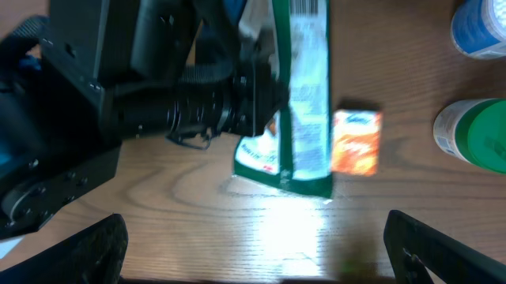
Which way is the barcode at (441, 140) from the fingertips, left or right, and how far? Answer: Roughly 21.0 centimetres to the right.
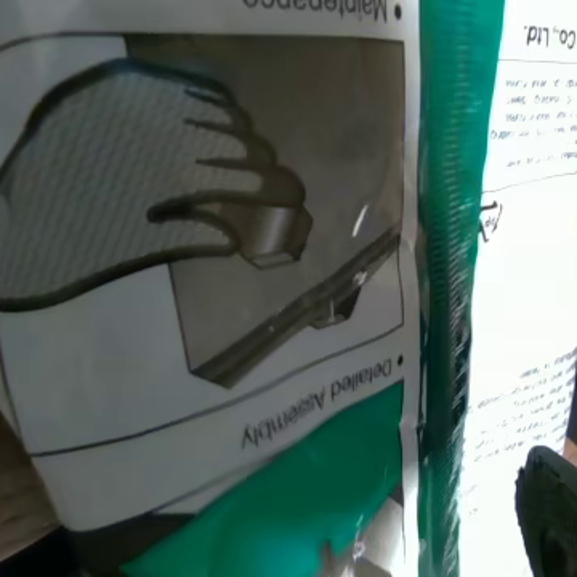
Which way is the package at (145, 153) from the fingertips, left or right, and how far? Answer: Roughly 2.2 centimetres to the left.
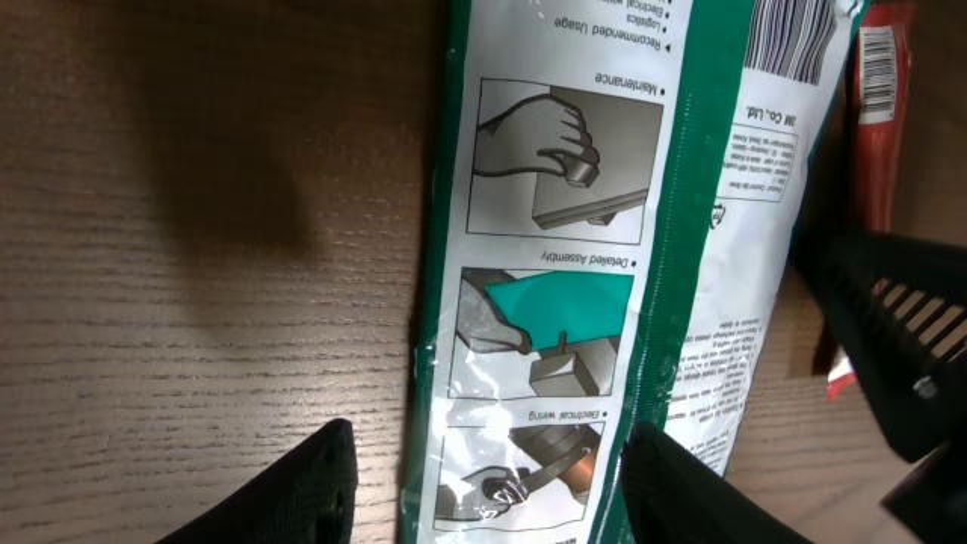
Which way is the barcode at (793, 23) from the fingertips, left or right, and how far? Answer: Roughly 9.0 centimetres to the right.
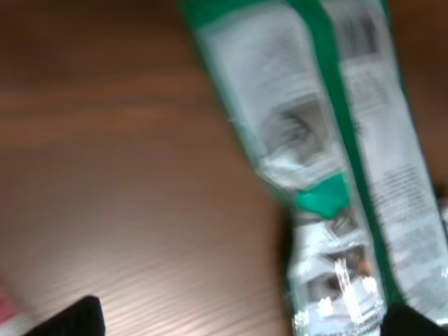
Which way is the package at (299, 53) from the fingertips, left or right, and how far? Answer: Roughly 3.2 centimetres to the right.
